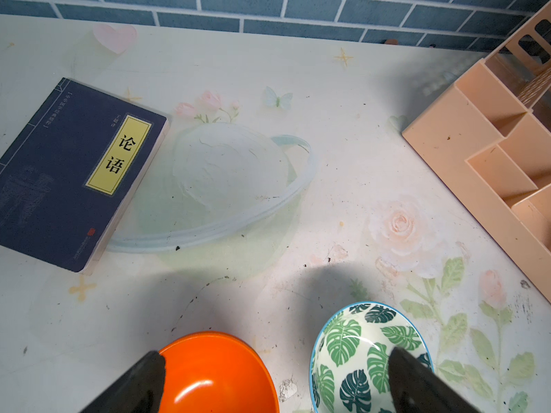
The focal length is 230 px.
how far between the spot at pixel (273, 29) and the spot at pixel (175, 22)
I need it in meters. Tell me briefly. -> Going straight from the spot at pixel (273, 29) to the spot at pixel (175, 22) covers 0.148 m.
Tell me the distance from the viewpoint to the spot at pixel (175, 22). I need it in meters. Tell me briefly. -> Relative to the camera, the spot at pixel (175, 22) sits at a depth of 0.354 m.
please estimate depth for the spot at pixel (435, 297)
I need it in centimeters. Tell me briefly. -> In camera coordinates, the spot at pixel (435, 297) has a depth of 29.3 cm.
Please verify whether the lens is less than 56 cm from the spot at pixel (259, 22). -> Yes
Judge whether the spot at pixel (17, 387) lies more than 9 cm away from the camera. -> Yes
